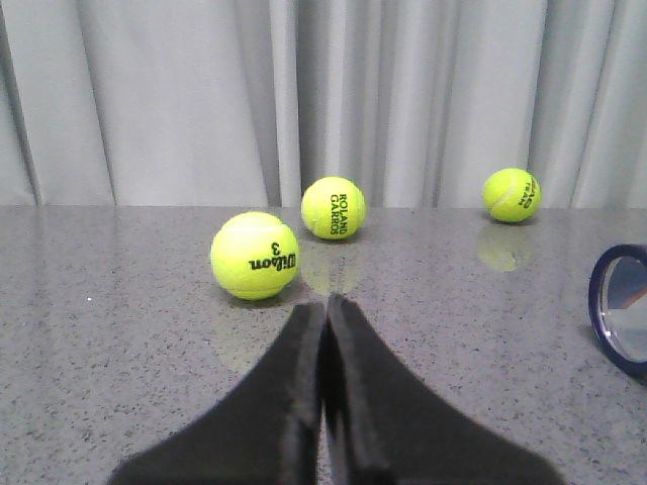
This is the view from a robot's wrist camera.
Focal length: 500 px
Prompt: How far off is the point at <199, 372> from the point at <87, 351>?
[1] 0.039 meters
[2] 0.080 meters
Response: 2

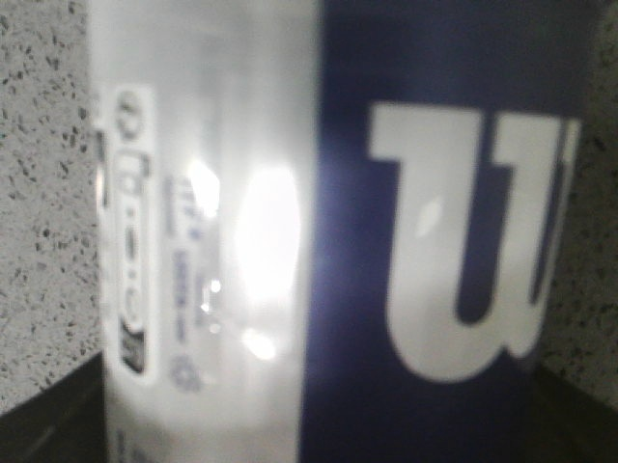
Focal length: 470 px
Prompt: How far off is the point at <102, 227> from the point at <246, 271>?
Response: 0.029 meters

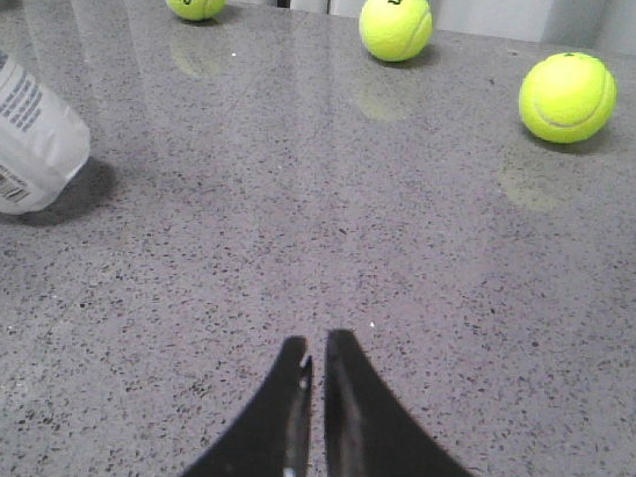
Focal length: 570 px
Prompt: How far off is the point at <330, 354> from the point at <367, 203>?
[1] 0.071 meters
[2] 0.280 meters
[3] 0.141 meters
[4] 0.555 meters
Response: 2

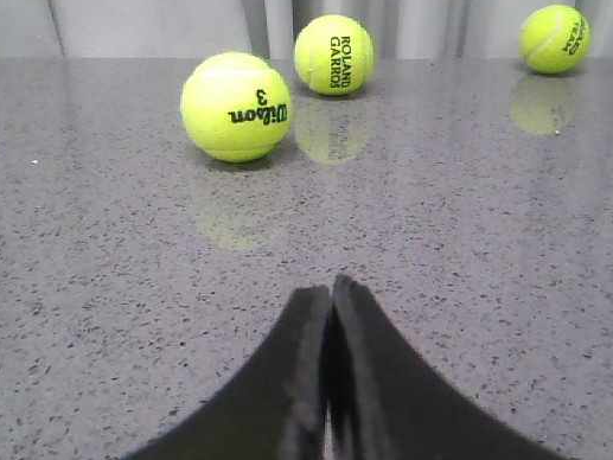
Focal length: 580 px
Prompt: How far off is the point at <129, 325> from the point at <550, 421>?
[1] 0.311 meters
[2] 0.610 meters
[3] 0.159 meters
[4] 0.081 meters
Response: 3

